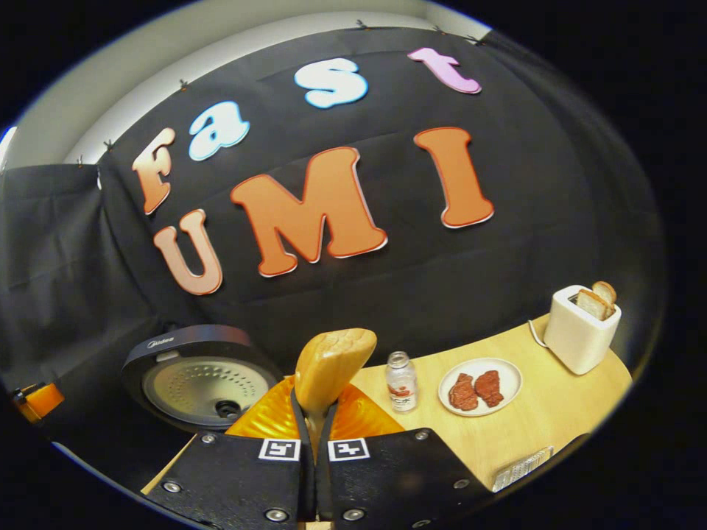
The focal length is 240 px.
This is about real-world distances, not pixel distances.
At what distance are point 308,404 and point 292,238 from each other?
0.538 metres

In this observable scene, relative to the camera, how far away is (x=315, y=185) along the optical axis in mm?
549

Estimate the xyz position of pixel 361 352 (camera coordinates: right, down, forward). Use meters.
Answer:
(0.005, 0.044, 0.098)

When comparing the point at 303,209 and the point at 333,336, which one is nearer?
the point at 333,336

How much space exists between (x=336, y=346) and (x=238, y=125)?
28.54 inches

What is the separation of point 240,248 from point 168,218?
12.95 inches

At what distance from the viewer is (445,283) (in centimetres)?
60.7

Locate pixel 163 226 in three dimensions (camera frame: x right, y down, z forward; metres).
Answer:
(-0.659, -0.164, 0.618)

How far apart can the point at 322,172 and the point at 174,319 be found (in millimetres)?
894

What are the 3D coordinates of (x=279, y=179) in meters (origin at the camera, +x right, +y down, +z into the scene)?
(-0.182, -0.251, 0.549)

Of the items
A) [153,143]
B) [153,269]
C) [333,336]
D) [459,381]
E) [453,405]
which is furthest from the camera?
[153,269]

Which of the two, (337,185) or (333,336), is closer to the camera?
(333,336)

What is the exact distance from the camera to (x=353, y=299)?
633mm

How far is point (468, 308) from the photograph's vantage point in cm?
62.1

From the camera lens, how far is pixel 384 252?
593 mm

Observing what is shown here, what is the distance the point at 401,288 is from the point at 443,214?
0.800 feet

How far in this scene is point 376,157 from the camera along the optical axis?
1.737ft

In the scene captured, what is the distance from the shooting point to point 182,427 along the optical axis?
196 mm

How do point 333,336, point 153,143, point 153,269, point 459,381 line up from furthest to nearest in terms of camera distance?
point 153,269
point 153,143
point 459,381
point 333,336

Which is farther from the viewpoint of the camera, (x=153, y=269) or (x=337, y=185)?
(x=153, y=269)

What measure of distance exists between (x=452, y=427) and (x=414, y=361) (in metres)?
0.293

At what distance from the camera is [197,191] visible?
570 millimetres

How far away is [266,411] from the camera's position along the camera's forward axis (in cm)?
8.4
